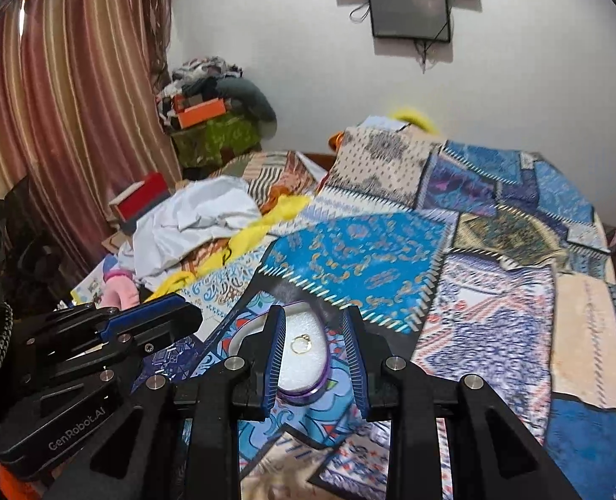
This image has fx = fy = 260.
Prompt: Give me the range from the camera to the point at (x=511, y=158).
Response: I'd estimate 0.57 metres.

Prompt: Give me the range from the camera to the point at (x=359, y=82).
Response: I'd estimate 1.21 metres.

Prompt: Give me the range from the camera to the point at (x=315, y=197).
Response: I'd estimate 0.61 metres.

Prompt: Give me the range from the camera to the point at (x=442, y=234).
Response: I'd estimate 0.39 metres.

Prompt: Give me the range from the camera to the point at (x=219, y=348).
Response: I'd estimate 0.27 metres.

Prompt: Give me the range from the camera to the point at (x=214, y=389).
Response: I'd estimate 0.06 metres.

